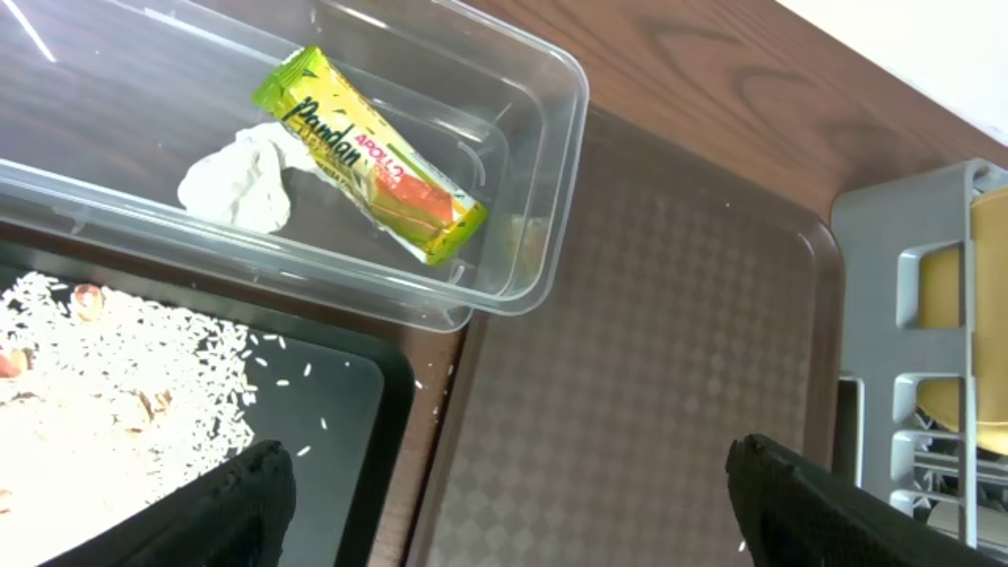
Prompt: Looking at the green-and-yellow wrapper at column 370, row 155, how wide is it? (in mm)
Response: about 44 mm

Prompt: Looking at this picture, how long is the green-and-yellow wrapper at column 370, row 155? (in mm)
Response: about 135 mm

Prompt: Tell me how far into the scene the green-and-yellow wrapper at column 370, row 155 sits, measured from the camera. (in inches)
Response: about 11.4 in

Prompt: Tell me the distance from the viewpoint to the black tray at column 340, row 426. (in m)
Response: about 0.282 m

